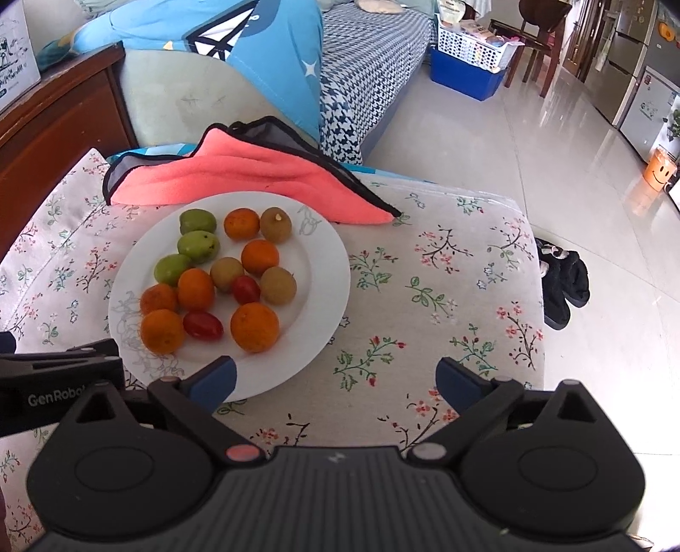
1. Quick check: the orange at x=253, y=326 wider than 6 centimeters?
no
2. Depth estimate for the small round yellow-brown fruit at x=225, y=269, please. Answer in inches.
The small round yellow-brown fruit at x=225, y=269 is at a depth of 8.8 inches.
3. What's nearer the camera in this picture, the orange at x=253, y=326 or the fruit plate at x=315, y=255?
Measured from the camera, the closer of the orange at x=253, y=326 and the fruit plate at x=315, y=255 is the orange.
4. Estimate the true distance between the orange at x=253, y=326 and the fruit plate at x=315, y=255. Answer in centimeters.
The distance of the orange at x=253, y=326 from the fruit plate at x=315, y=255 is about 8.7 centimeters.
